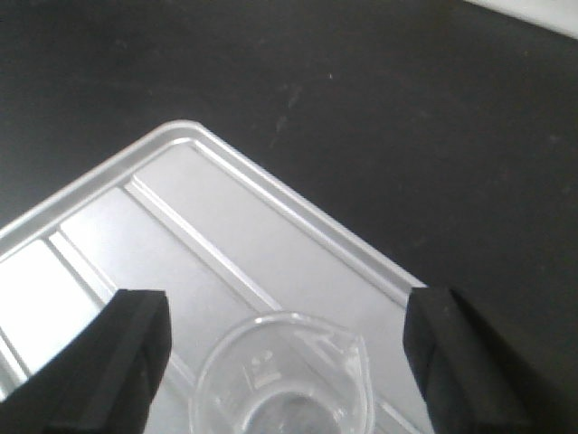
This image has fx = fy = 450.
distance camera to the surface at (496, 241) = 21.5 cm
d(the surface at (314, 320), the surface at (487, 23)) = 26.2 cm
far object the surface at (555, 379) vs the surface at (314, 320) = the surface at (314, 320)
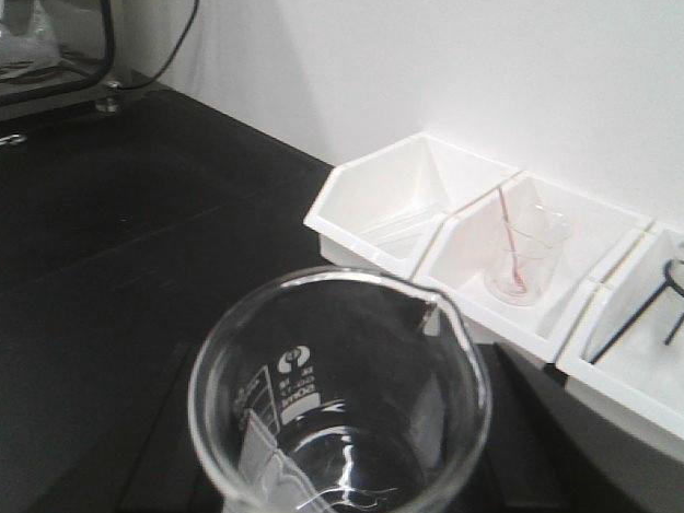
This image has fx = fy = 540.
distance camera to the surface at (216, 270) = 64.6 cm
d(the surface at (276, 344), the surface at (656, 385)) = 55.7 cm
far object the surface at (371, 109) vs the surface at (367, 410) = the surface at (371, 109)
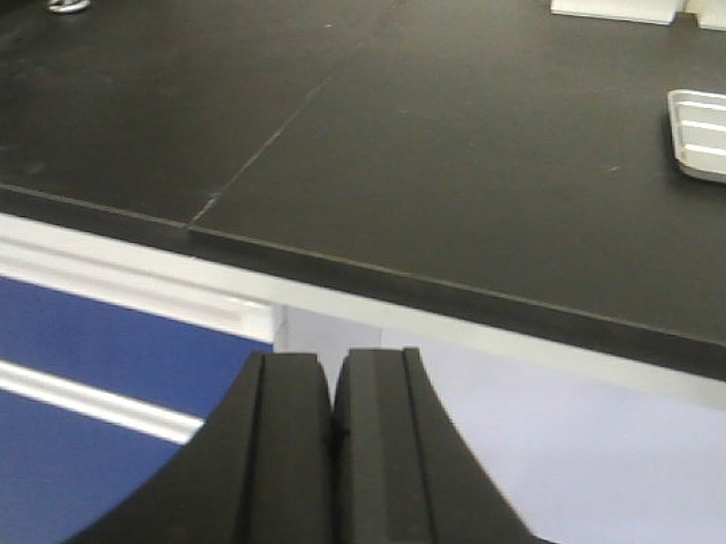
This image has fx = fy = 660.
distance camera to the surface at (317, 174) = 46.7 cm
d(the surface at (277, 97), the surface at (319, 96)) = 3.6 cm
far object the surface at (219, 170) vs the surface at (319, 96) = the surface at (319, 96)
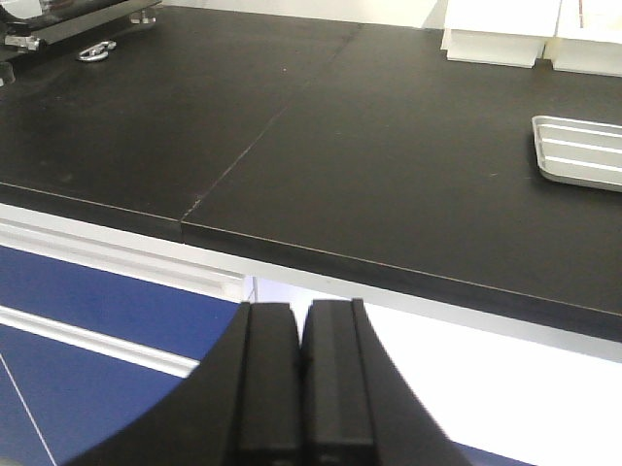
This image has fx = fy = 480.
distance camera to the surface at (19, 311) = 61.3 cm
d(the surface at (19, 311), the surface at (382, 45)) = 68.0 cm
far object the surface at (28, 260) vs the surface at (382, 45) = the surface at (382, 45)
